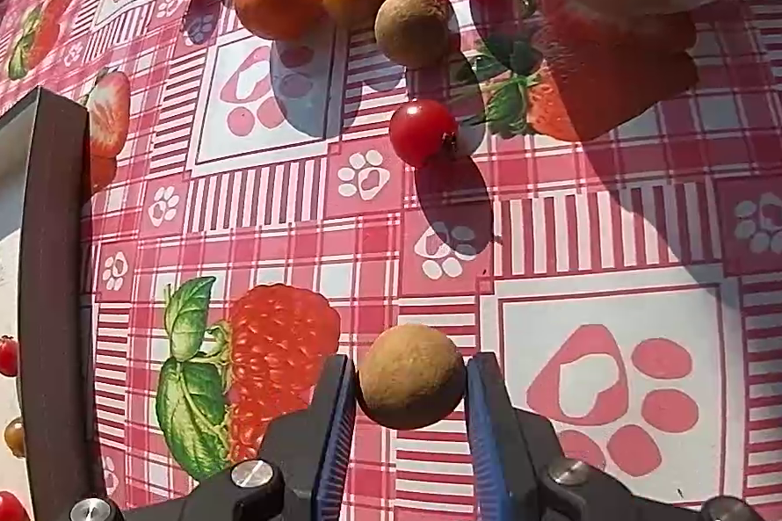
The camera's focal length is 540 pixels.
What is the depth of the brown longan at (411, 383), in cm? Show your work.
True span ≈ 2.3 cm
Endpoints: (411, 323), (411, 429)
Span in the image = 429 - 323 = 106 px
Depth = focal length * true span / span in the image = 540 * 2.3 / 106 = 11.7 cm
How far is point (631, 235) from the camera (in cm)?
14.6
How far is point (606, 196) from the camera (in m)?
0.151
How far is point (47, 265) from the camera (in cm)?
21.5
